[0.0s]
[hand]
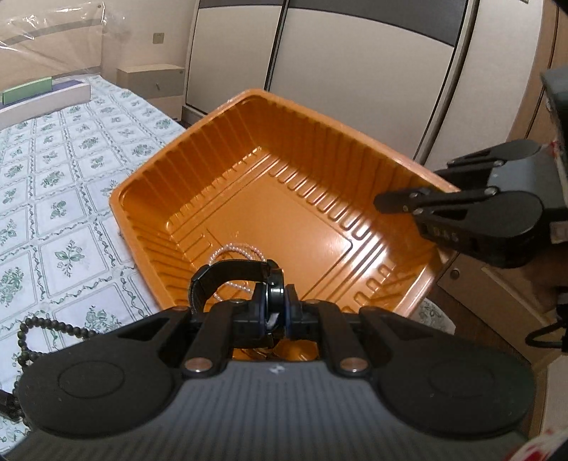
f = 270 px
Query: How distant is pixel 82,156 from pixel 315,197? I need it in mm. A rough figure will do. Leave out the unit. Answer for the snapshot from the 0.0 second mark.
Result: 400
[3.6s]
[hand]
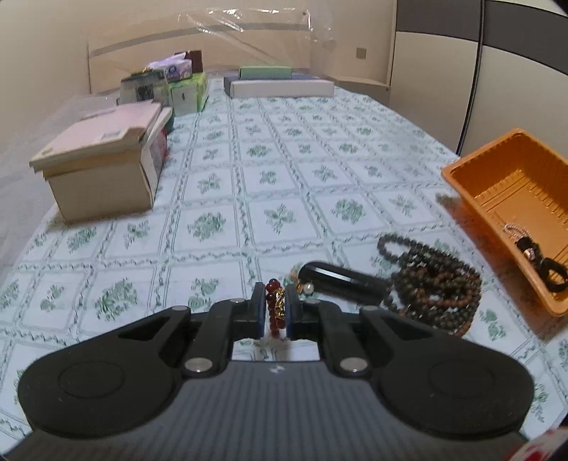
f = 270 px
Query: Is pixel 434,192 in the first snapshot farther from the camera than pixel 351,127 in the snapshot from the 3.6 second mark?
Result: No.
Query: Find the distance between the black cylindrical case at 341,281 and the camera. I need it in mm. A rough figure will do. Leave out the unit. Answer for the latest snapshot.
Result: 211
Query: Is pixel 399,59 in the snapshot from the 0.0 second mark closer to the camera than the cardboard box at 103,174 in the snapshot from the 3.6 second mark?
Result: No.
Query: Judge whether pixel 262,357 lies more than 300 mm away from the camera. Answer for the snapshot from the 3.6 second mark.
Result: No.
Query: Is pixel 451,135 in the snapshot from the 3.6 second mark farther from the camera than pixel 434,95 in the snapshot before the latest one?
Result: Yes.
